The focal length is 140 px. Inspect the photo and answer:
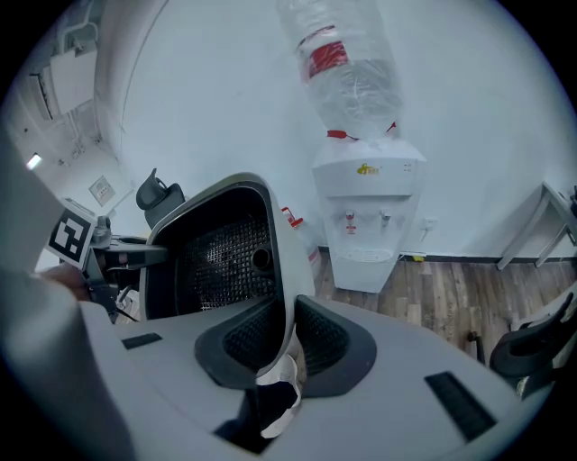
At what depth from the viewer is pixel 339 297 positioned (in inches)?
32.62

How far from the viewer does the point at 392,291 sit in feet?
2.367

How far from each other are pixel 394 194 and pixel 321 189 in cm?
20.8

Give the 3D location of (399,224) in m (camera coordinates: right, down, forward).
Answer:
(0.364, -0.016, 0.373)

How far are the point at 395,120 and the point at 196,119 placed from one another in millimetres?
1021

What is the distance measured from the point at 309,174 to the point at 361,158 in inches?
16.13

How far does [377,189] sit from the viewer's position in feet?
1.042

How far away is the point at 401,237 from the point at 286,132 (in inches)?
25.58

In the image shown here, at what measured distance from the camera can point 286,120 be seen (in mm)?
509

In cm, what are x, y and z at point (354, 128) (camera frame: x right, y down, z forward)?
(17.3, -26.4, 28.6)

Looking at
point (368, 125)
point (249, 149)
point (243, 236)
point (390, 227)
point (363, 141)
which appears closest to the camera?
point (243, 236)

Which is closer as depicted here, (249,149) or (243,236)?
(243,236)

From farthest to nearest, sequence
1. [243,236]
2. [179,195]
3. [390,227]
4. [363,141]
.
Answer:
[179,195]
[390,227]
[363,141]
[243,236]

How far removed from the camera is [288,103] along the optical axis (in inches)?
17.80

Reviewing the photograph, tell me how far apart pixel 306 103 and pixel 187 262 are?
26.06 inches

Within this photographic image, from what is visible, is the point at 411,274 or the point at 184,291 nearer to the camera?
the point at 184,291

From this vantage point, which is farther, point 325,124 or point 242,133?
point 242,133

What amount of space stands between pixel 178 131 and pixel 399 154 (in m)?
1.303

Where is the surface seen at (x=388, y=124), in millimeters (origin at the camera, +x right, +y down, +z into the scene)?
(270, -285, 265)

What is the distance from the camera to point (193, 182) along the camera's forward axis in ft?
3.603

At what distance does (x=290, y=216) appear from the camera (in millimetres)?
783

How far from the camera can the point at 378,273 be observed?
58.5 centimetres

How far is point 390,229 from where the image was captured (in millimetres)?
406
